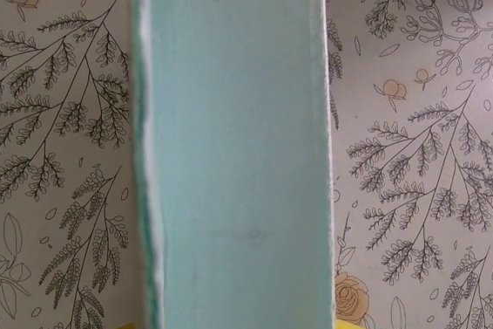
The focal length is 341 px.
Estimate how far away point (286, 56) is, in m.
0.069
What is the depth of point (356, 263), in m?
0.178
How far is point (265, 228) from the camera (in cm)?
6.7
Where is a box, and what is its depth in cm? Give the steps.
Pixel: (238, 201)
Edges: (140, 211), (331, 207)
Apparent span = sqrt((331 - 140)^2 + (211 - 207)^2) = 191 px
Actual span ≈ 3.8 cm
Distance from the camera = focal length * actual span / apparent span = 341 * 3.8 / 191 = 6.8 cm
